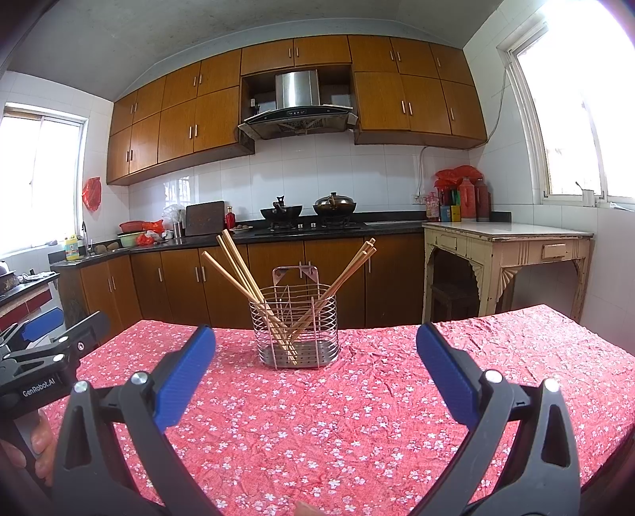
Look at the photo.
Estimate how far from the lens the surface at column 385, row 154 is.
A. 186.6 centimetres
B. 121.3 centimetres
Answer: A. 186.6 centimetres
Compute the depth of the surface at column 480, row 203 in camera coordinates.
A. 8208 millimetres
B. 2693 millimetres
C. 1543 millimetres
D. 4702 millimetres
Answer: C. 1543 millimetres
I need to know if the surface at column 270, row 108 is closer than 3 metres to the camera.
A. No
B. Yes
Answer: B. Yes
